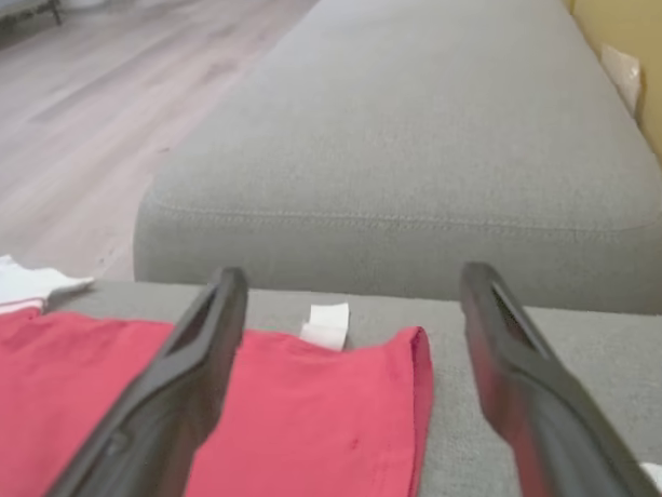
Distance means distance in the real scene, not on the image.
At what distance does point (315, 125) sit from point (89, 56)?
6.838 ft

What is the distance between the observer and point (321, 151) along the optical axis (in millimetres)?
555

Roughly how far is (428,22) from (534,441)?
916mm

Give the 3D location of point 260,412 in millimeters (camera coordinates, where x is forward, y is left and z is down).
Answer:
(272, 35, 83)

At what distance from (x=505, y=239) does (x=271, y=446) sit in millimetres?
300

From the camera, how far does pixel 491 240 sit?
0.471 meters

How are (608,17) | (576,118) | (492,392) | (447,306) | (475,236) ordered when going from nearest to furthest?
(492,392) → (447,306) → (475,236) → (576,118) → (608,17)

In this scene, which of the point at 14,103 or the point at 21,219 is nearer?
the point at 21,219

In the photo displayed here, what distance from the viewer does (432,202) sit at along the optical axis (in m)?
0.491

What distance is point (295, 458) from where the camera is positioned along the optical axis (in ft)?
0.814

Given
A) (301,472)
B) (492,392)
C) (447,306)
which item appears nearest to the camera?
(492,392)

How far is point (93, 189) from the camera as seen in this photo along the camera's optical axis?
130.3cm

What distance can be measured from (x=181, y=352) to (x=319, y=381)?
0.207 m

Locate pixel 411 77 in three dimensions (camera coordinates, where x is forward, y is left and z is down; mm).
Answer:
(676, -104, -220)

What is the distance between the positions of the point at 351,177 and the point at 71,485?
1.546 ft

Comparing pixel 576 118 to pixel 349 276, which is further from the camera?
pixel 576 118

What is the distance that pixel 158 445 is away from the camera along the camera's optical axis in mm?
72

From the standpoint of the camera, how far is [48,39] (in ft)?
8.545

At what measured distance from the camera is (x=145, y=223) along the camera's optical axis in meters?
0.560

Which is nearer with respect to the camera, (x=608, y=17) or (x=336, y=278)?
(x=336, y=278)

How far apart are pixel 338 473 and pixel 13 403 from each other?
0.600ft

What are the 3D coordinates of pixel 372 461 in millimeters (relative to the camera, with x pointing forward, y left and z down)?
(242, -19, 97)

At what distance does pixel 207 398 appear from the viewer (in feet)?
0.281
